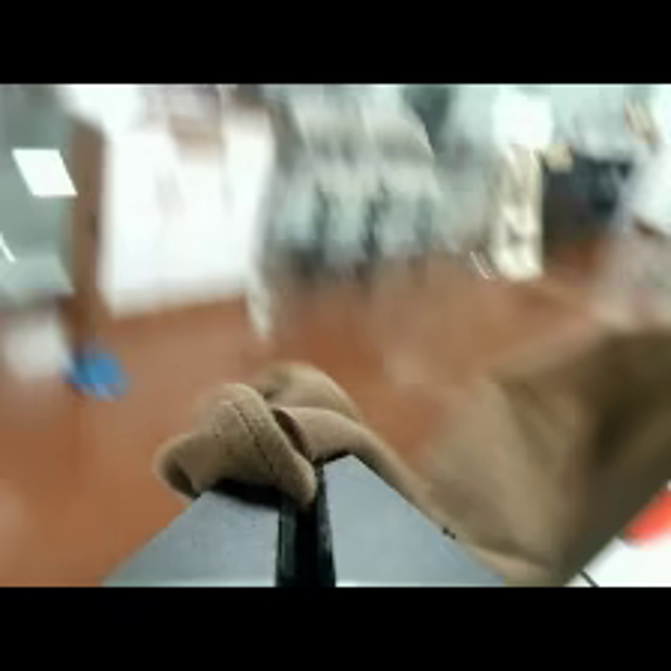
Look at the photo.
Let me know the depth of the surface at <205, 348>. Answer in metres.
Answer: Depth: 1.57 m.
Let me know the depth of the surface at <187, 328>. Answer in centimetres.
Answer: Somewhere near 165 cm.
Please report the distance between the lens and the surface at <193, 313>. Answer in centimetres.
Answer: Somewhere near 173 cm.
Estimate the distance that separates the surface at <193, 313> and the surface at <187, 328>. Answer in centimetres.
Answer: Somewhere around 9 cm.
